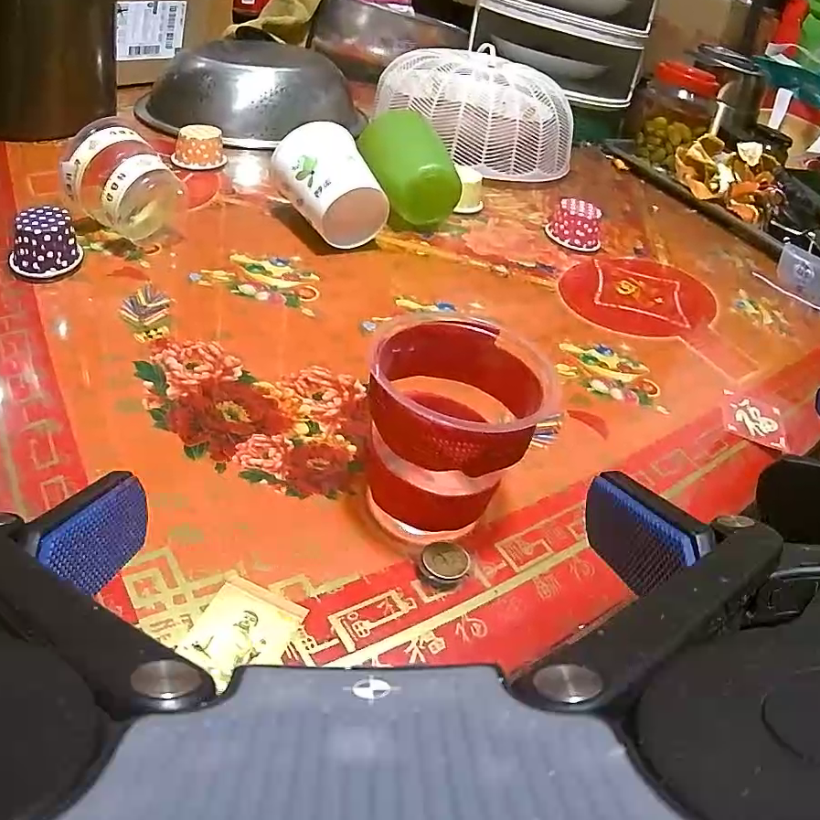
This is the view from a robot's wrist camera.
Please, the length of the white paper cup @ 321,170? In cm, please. ~9 centimetres
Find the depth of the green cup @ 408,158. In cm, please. ~48 centimetres
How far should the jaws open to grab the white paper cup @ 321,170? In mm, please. ~53 millimetres
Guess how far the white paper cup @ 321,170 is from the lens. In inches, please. ~17 inches
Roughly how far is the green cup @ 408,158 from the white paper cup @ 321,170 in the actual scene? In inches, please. ~3 inches
